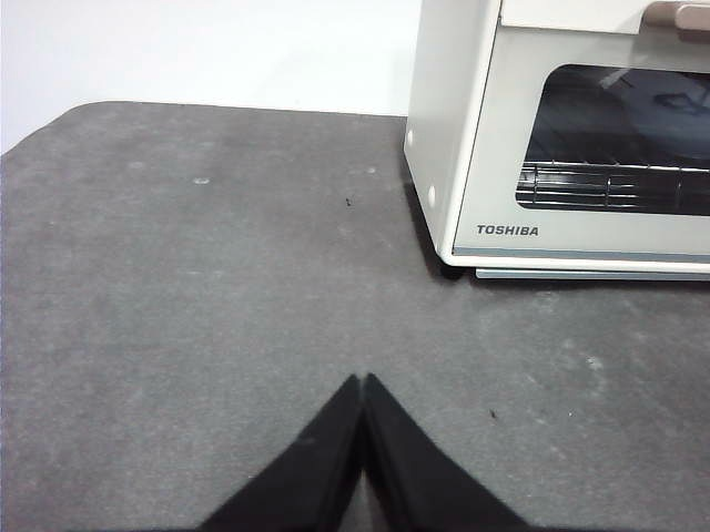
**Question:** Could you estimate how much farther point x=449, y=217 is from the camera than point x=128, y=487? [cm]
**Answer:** about 10.4 cm

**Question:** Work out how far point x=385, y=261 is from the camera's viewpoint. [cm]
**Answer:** about 39.2 cm

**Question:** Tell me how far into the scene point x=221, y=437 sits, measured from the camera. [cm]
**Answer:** about 24.7 cm

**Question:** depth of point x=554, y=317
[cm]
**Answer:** about 34.5 cm

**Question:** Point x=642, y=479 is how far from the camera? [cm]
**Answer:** about 24.4 cm

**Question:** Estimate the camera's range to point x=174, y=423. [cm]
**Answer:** about 25.2 cm

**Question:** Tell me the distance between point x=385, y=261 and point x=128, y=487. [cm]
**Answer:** about 23.1 cm

